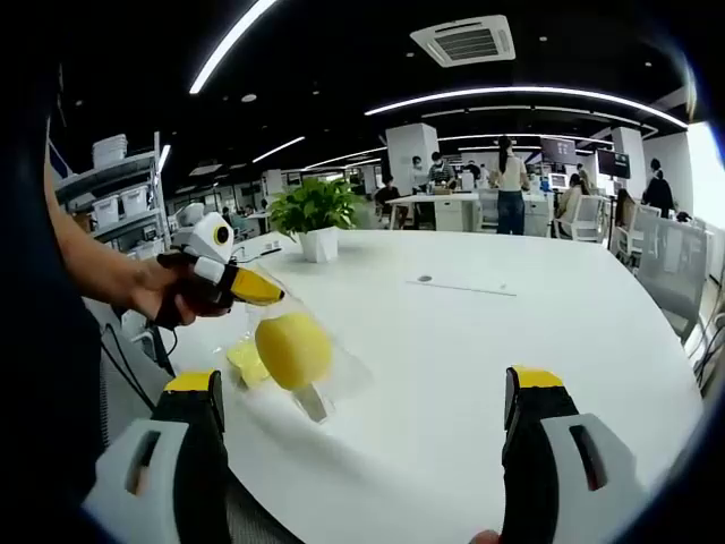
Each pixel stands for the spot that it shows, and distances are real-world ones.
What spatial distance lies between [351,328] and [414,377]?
0.183 m

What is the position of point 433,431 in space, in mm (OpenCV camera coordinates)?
(80, 189, 220)

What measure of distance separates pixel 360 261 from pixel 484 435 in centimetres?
71.5

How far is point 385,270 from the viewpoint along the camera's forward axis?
73.8cm

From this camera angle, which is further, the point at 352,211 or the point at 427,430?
the point at 352,211

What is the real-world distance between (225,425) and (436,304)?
18.10 inches

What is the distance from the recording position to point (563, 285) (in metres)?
0.452

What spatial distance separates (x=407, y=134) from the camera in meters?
5.086

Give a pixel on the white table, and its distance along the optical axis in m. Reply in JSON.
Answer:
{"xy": [476, 375], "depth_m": 0.287}

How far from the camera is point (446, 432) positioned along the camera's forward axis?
214 mm

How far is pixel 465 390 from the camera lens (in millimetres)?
268

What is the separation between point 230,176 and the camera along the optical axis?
5265mm

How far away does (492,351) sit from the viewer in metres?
0.324

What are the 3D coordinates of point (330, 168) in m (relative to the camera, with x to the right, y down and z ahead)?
(-0.868, -2.542, 5.701)

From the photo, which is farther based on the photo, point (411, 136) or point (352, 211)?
point (411, 136)

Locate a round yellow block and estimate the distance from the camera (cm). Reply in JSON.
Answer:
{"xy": [293, 349], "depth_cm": 18.7}

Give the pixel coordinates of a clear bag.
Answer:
(323,380)

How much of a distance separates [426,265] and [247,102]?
3791 millimetres

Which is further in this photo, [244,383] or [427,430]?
[244,383]

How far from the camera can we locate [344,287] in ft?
2.149
